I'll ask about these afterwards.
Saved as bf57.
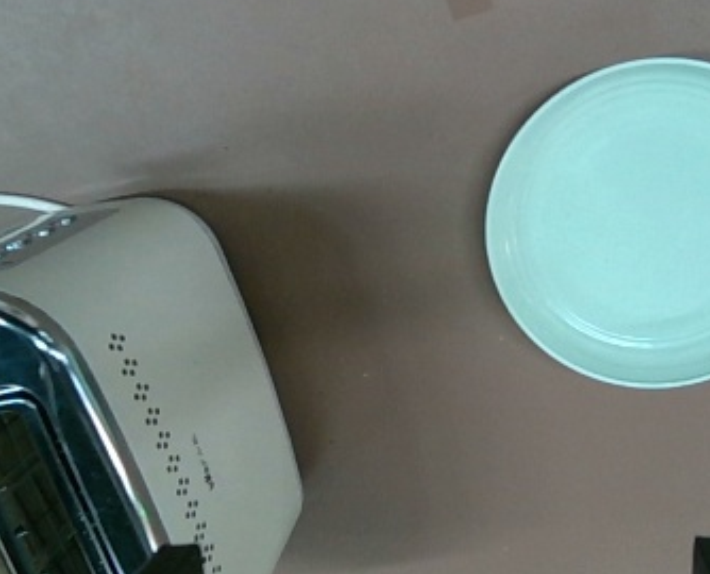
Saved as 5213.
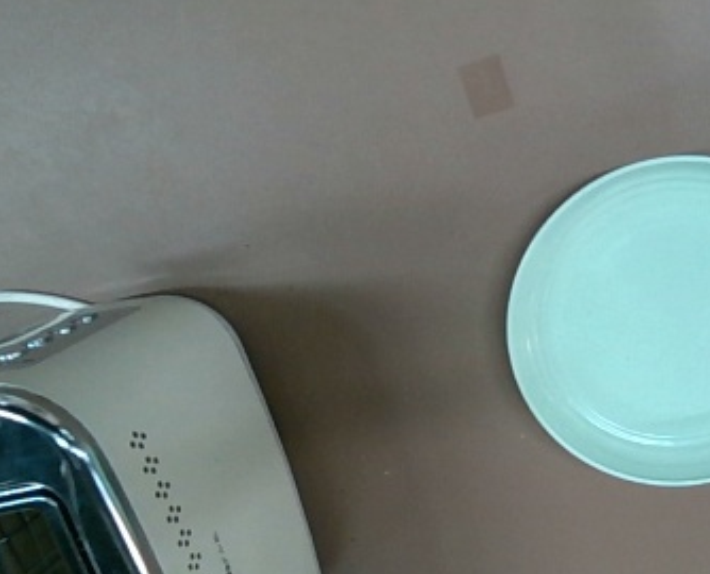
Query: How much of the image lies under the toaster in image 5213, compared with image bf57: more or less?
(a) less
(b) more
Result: a
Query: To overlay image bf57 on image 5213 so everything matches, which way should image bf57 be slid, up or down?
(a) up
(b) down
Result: b
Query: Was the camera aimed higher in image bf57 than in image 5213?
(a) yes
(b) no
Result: b
